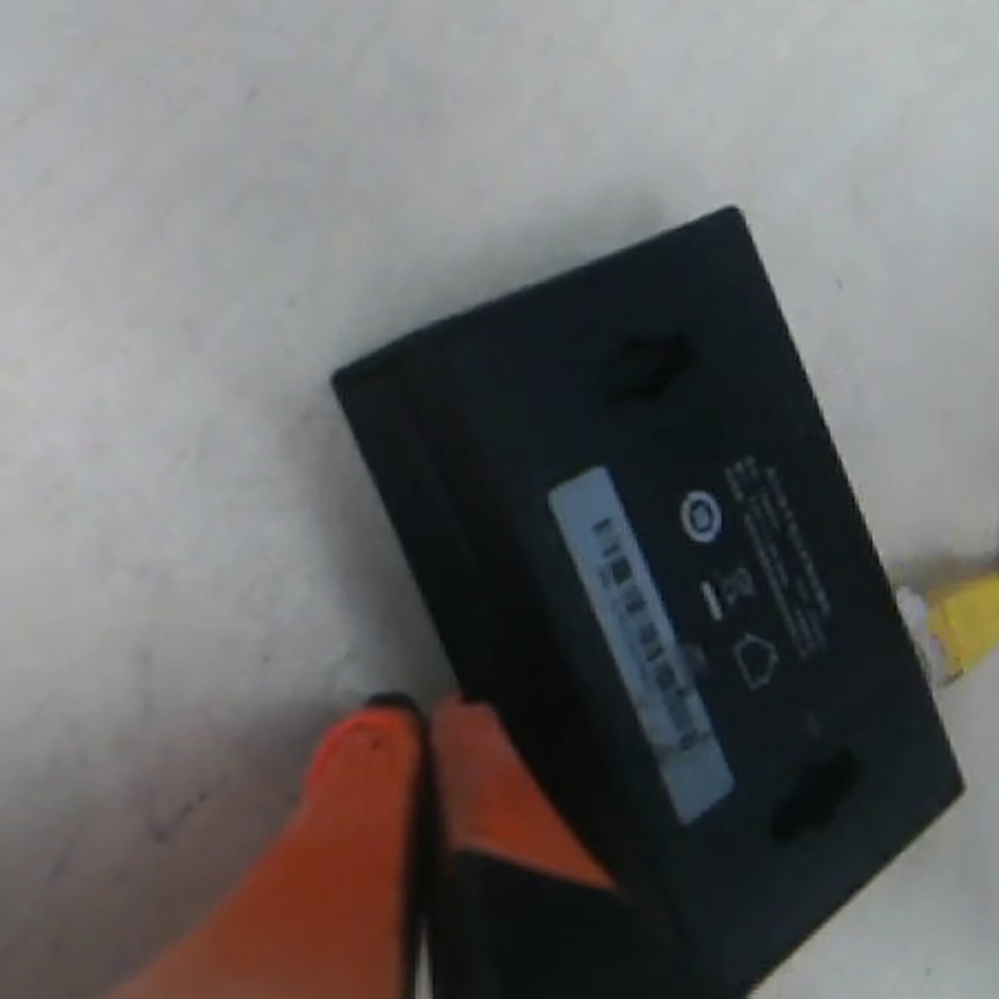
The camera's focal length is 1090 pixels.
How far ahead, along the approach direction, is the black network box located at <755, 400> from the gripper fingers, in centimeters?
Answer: Around 2.0 cm
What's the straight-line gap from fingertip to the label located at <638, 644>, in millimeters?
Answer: Around 27 mm
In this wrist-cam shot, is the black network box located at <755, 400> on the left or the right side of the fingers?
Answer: Right
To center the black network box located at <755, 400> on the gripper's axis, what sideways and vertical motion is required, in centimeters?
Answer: Right 3.7 cm and up 3.7 cm
